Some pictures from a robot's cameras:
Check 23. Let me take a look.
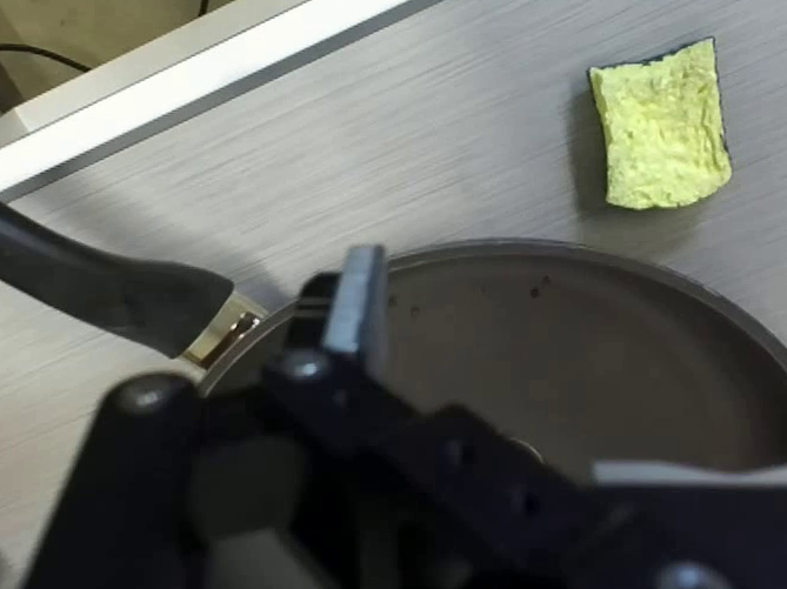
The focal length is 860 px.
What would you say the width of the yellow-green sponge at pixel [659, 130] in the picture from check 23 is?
0.050 metres
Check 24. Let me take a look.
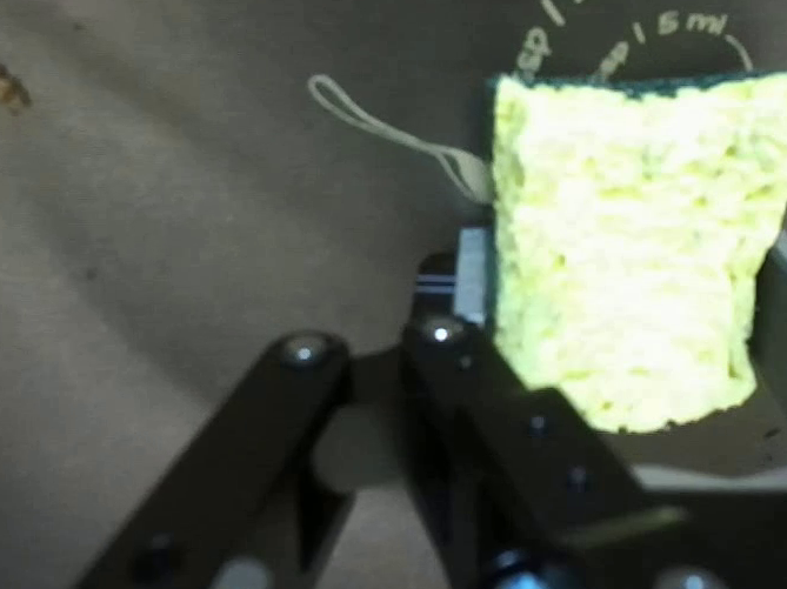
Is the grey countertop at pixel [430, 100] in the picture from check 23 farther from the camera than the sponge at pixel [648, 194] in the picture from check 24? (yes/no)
yes
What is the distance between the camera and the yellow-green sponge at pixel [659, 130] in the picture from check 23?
0.364 metres
